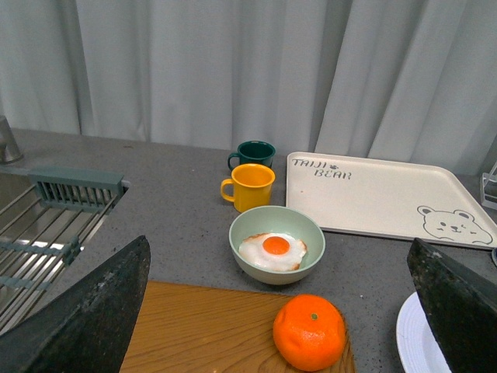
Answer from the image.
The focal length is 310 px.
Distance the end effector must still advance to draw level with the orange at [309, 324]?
4.9 inches

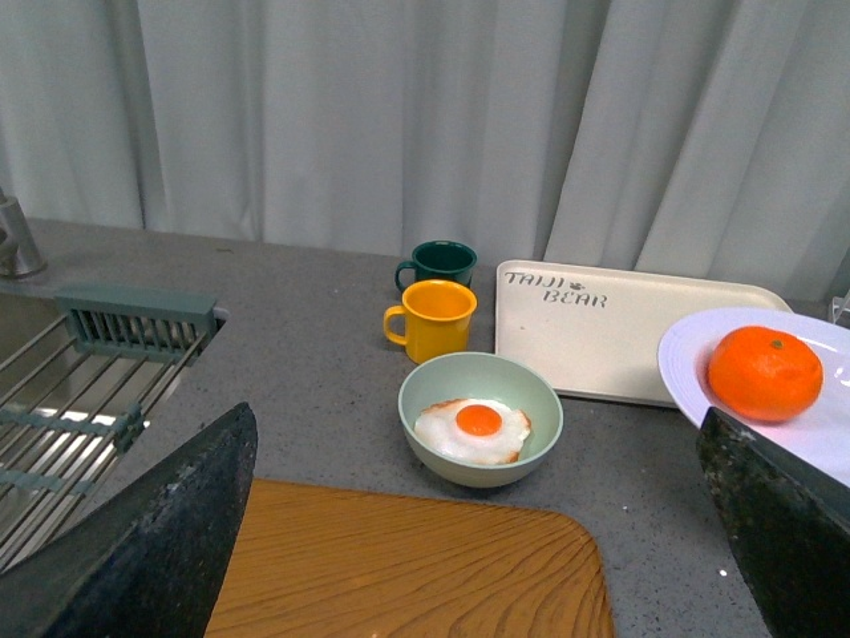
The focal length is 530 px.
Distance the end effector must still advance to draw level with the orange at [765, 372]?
9.7 inches

